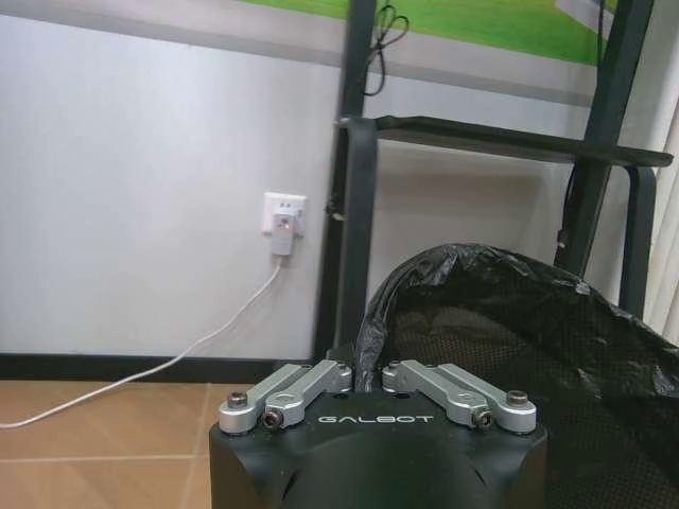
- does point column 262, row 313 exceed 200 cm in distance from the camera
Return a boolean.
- false
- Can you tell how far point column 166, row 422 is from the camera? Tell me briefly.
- The camera is 78.4 cm from point column 166, row 422.
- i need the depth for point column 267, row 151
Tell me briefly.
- Its depth is about 83.0 cm.
